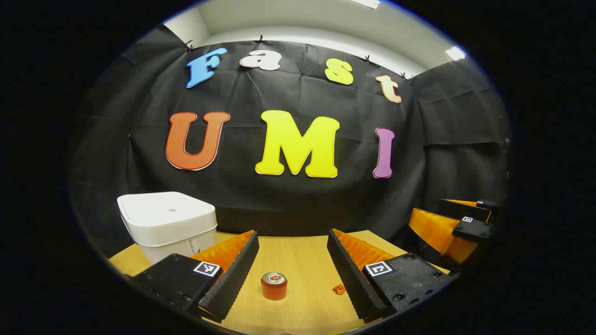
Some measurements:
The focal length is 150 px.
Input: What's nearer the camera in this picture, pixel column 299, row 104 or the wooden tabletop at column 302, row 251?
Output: the wooden tabletop at column 302, row 251
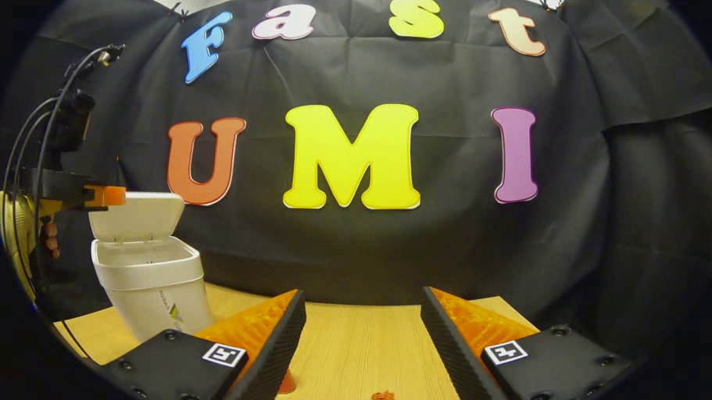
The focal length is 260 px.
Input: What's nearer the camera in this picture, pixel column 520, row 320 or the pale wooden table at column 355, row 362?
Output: the pale wooden table at column 355, row 362
